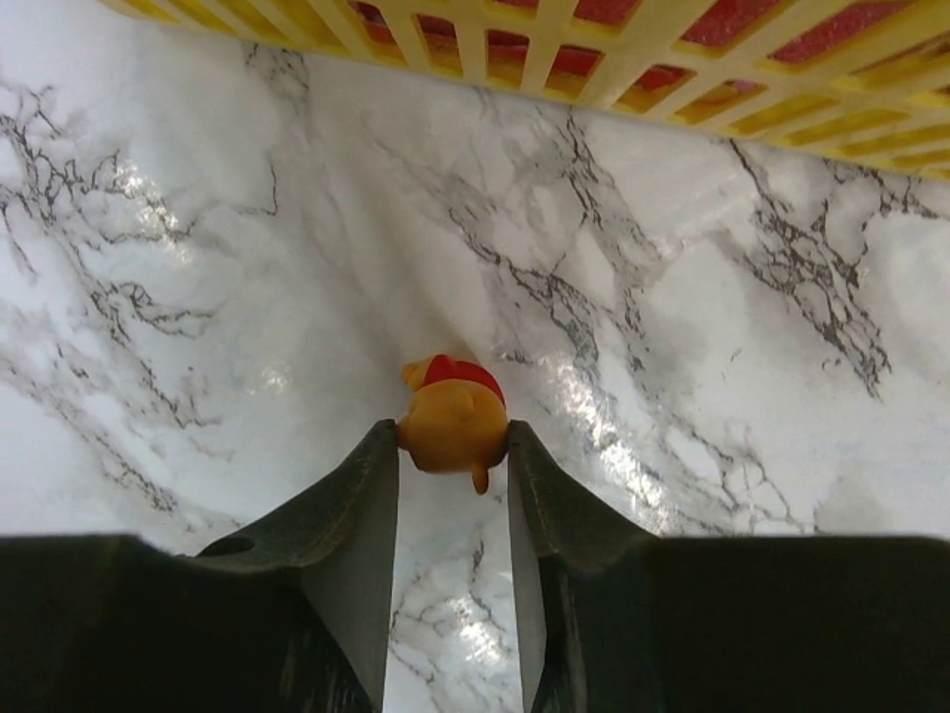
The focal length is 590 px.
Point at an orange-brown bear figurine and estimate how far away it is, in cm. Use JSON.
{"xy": [453, 431], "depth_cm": 13.7}
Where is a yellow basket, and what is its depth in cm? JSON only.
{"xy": [799, 75], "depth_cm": 10.4}
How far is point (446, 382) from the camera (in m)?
0.142
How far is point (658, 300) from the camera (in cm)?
17.7
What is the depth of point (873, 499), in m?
0.187
